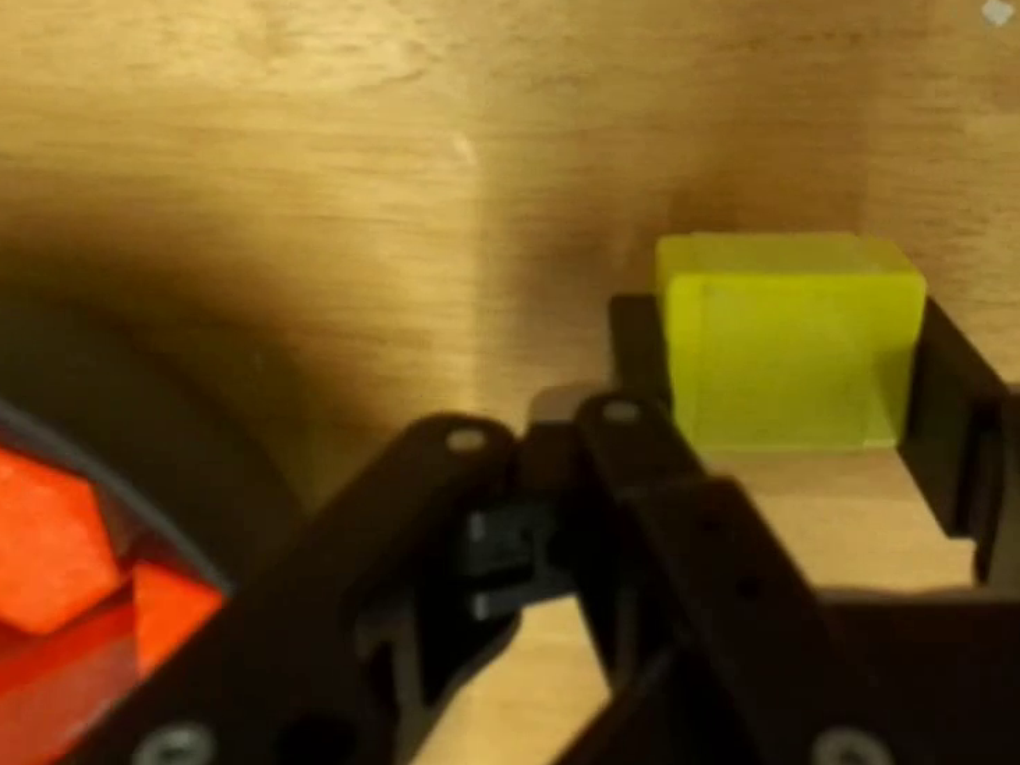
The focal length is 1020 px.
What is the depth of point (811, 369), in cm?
15.2
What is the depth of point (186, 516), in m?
0.131
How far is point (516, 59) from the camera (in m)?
0.171
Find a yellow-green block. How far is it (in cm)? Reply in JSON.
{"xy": [796, 371], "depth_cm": 15.1}
